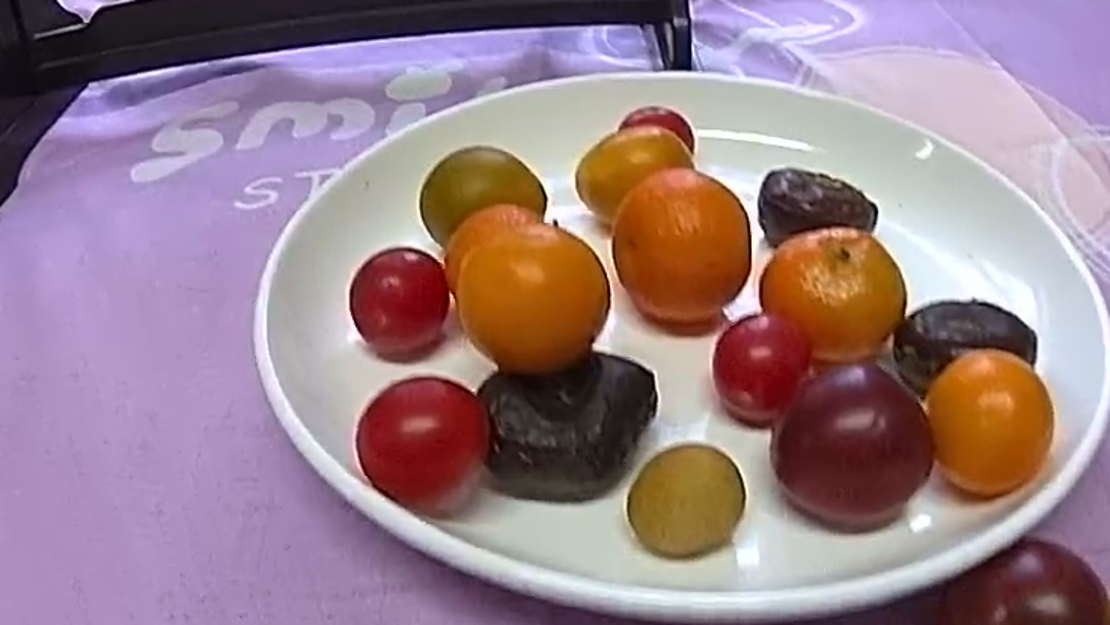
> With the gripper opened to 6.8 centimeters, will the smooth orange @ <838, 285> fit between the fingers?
Yes.
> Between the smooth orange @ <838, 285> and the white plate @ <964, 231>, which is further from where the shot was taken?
white plate
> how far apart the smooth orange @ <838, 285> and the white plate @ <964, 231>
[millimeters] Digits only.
91
